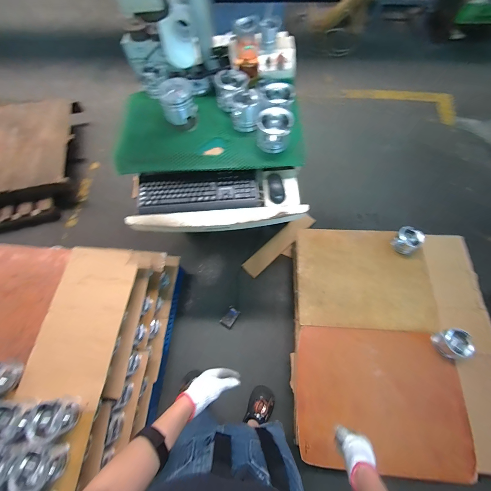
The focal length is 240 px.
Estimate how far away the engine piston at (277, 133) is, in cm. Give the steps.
Edge pixels: (275, 106), (275, 154)
True span ≈ 16.5 cm
Apparent span = 154 − 106 = 48 px
Depth = focal length × true span / apparent span = 240 × 16.5 / 48 = 82.5 cm
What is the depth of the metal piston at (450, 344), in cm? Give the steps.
Edge pixels: (432, 344), (473, 344)
True span ≈ 18.5 cm
Apparent span = 473 − 432 = 41 px
Depth = focal length × true span / apparent span = 240 × 18.5 / 41 = 108.3 cm
